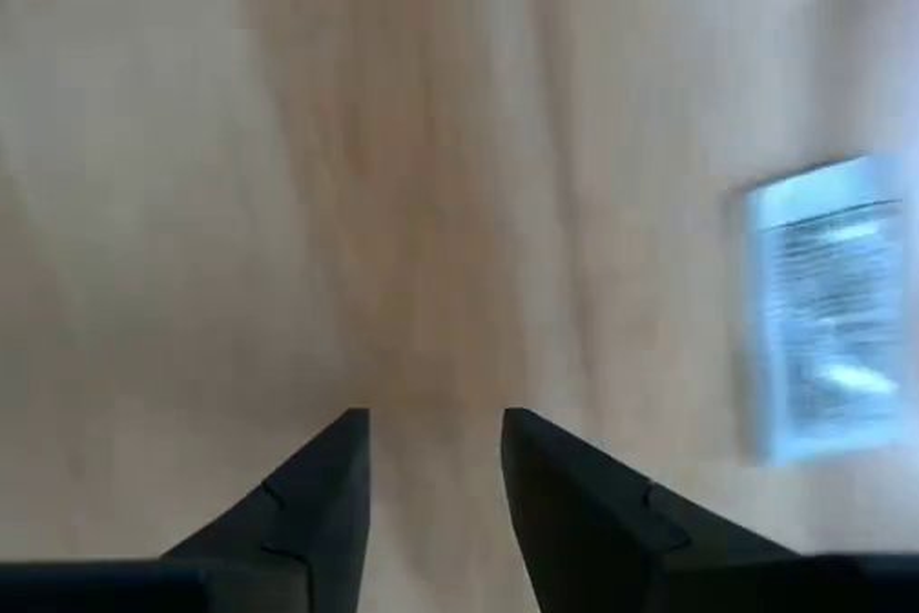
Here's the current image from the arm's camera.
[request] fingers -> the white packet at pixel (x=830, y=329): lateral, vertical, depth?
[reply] 8.2 centimeters to the right, 1.2 centimeters up and 1.9 centimeters forward in the gripper frame.
